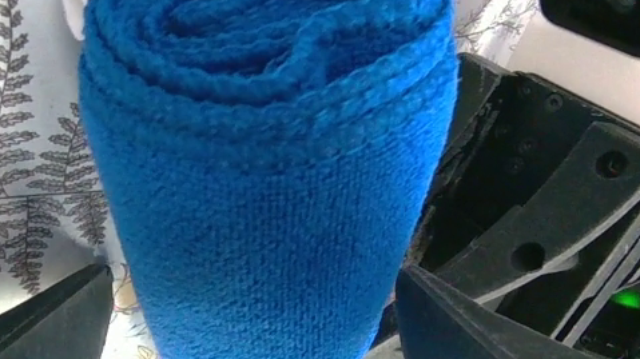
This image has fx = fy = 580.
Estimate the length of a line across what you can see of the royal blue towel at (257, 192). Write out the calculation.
Real span ≈ 6.1 cm
Edge pixels: (101, 175), (418, 211)
Span in pixels = sqrt((418 - 101)^2 + (211 - 175)^2) = 319 px
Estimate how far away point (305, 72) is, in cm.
8.7
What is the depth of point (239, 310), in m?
0.116
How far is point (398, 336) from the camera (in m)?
0.160
